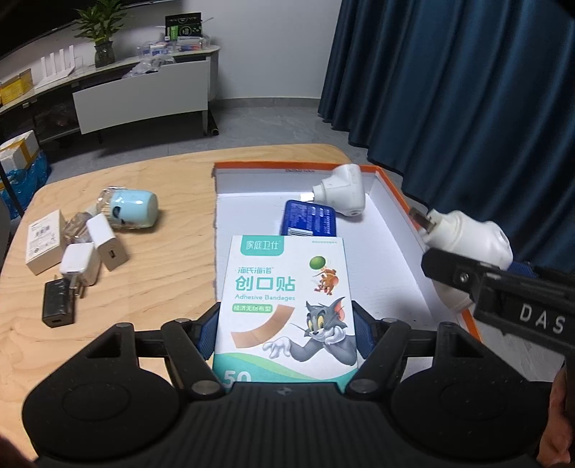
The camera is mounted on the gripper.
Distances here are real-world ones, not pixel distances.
Operator: Please give distance of the spot at 267,24 from the spot at 134,171. Reply in plain English.
Robot: 137.2 centimetres
Operator: depth of the spot at 267,24
Reply in plain English.
Robot: Close to 113.4 centimetres.
Operator: Which is farther out, the spot at 455,340 or the spot at 311,221? Reply in plain English.
Robot: The spot at 311,221, by depth.
